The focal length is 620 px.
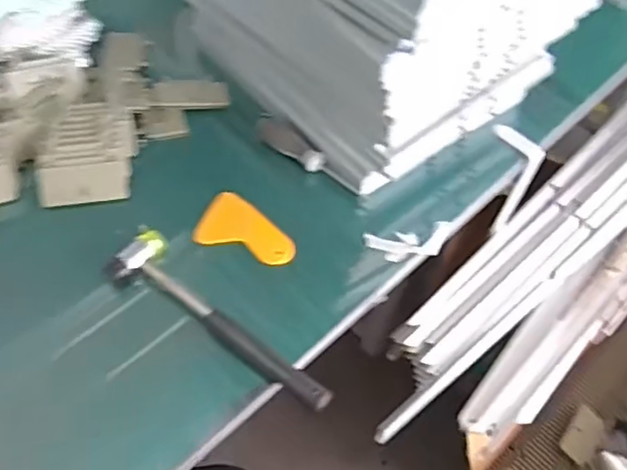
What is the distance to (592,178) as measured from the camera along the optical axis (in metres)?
0.925

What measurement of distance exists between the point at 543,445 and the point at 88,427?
0.631 metres

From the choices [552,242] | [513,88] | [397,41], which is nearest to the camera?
[397,41]

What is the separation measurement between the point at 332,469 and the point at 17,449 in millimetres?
656

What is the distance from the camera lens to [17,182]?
2.144ft

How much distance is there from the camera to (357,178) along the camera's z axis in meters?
0.669

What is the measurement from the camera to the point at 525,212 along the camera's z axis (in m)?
0.885

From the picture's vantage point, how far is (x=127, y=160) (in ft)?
2.212

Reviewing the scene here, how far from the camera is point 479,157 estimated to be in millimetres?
781

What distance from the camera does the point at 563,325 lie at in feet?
2.693

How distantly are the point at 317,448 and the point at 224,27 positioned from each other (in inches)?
30.76

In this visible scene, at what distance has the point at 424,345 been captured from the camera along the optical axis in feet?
2.507

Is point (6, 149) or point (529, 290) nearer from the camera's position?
point (6, 149)

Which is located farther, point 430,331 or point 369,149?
point 430,331

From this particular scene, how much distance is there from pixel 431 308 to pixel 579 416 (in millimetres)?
339

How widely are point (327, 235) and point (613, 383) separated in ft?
1.814

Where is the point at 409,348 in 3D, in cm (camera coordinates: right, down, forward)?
(11.8, 14.0, 76.7)

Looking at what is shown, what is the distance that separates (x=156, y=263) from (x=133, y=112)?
19.2cm

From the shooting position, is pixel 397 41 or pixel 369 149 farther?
pixel 369 149

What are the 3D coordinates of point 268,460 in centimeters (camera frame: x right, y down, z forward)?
(-7.9, 39.8, 109.3)

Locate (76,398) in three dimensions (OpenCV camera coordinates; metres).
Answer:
(-0.272, 0.187, 0.705)

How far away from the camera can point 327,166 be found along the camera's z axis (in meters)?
0.696

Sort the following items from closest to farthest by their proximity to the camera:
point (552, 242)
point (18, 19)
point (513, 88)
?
point (18, 19) → point (513, 88) → point (552, 242)
